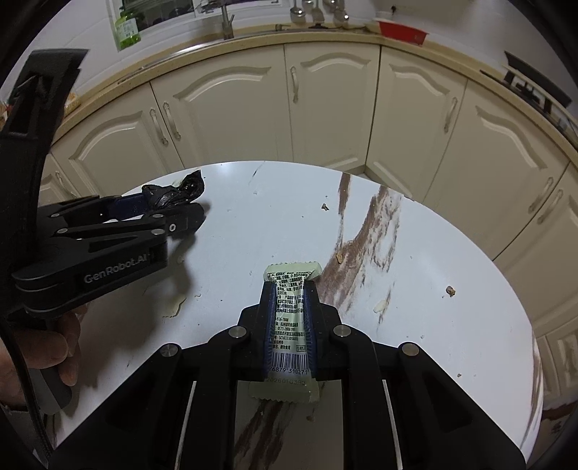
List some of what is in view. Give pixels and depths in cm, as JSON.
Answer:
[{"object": "table", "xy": [415, 325], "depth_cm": 11.1}, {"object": "pale green snack wrapper", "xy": [290, 307], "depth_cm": 11.2}, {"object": "pale scrap", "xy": [175, 307], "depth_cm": 13.0}]

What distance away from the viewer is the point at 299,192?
181 millimetres

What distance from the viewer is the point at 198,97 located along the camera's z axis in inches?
22.49

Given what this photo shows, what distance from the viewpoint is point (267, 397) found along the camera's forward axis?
0.089 metres

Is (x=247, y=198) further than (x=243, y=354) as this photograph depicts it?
Yes

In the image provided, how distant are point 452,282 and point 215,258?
0.554 feet

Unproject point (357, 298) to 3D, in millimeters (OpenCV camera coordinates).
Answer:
(43, 39, 126)

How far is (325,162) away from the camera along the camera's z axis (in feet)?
3.319

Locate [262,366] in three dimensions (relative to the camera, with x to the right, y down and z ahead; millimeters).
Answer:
(-8, 43, 63)

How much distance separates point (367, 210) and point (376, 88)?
0.921 m

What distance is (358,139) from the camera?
0.977 metres

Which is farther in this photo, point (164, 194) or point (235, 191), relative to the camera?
point (235, 191)

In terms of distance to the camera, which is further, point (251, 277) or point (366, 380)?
point (251, 277)

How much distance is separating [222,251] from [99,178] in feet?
2.594

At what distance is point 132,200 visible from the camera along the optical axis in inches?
6.12

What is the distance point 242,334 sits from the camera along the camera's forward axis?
0.243ft

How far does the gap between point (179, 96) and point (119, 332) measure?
68.3 centimetres

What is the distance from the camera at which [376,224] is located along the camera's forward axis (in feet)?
0.512
